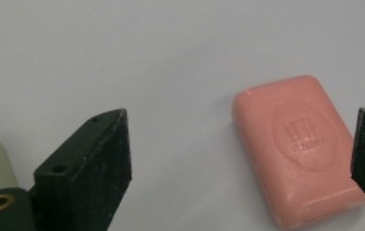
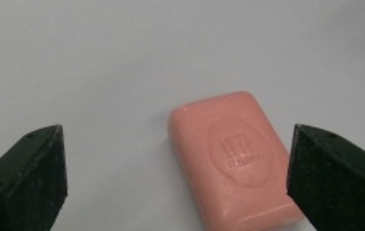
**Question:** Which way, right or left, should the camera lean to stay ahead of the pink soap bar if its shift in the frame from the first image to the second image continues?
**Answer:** left

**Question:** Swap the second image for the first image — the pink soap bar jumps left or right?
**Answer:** right

